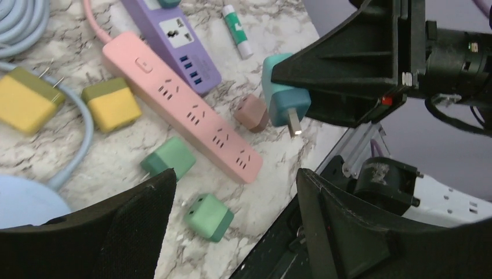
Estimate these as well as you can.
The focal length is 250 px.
<question>Would it be a mistake to say the teal plug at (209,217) is farther from the camera than the round blue socket hub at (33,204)?</question>
<answer>no</answer>
<question>Looking from the camera, on which side of the round blue socket hub would you fail to find the teal plug, right or left?</question>
<answer>left</answer>
<question>Suppose the camera were aimed squarely at the teal plug. Which way, right or left, should it pan to center the round blue socket hub?</question>
<answer>left</answer>
<question>With only the camera's flash as light, would the round blue socket hub receive more flash light than the teal plug?</question>
<answer>yes</answer>
